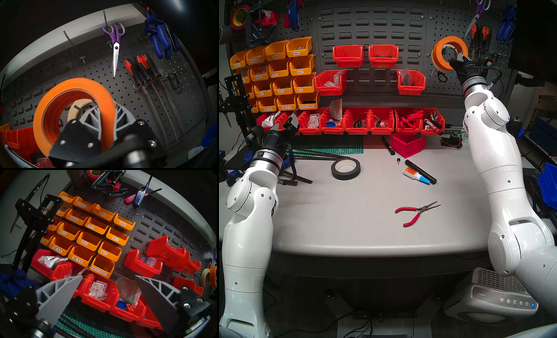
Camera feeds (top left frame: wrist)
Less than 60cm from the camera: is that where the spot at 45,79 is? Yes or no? yes
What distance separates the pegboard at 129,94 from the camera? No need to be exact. 28cm
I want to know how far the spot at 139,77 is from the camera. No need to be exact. 26cm
